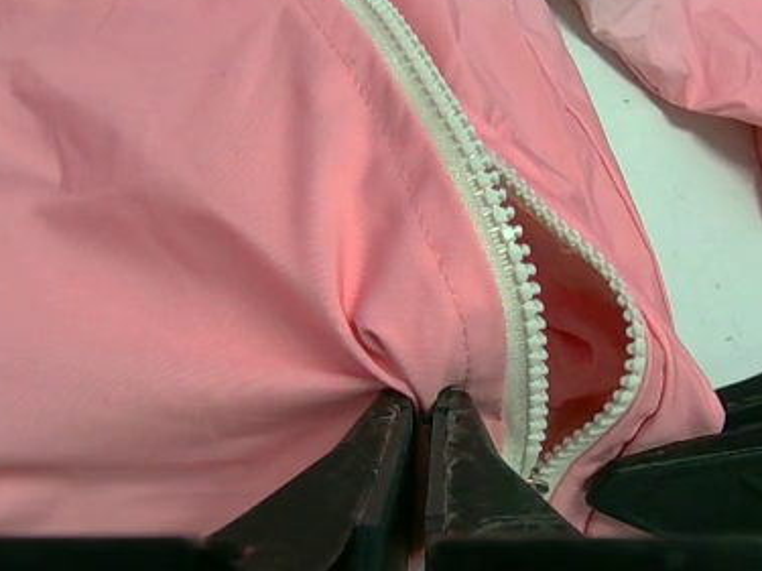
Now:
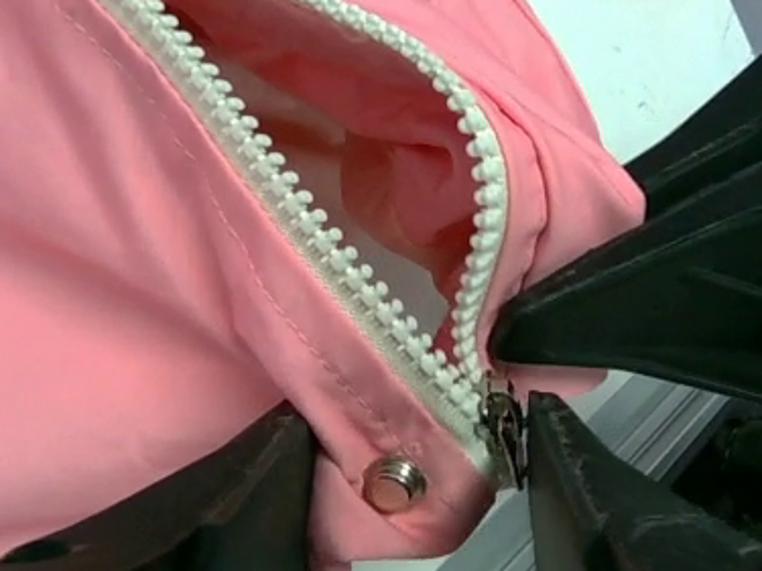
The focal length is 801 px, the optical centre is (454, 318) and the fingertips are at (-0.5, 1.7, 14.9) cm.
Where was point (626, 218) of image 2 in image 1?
[709, 426]
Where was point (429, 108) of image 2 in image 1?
[591, 311]
